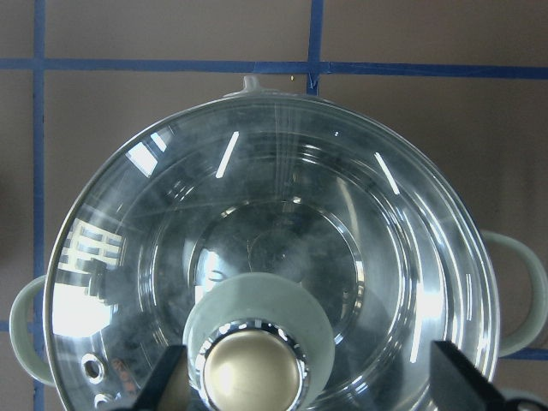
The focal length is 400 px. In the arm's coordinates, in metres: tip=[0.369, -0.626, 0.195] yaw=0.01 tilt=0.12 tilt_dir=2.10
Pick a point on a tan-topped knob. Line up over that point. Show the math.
Tan-topped knob: at (250, 371)
Where the gripper would land: (306, 351)
Gap right in the image ≈ -0.022 m
Gap up in the image ≈ -0.005 m
Image right, in the arm's axes = (cos(yaw), sin(yaw)) = (cos(0.01), sin(0.01)) = (1.000, 0.010)
Image up, in the arm's axes = (-sin(yaw), cos(yaw)) = (-0.010, 1.000)
Move = gap right · image right + gap up · image up = -0.022 · (1.000, 0.010) + (-0.005) · (-0.010, 1.000) = (-0.022, -0.005) m
Target = tip + move = (0.369, -0.626) + (-0.022, -0.005) = (0.347, -0.631) m
Length of the move = √((-0.022)² + (-0.005)²) = 0.023 m
Lined up before the move (within 0.02 m)? 0.023 ≥ 0.02, so no
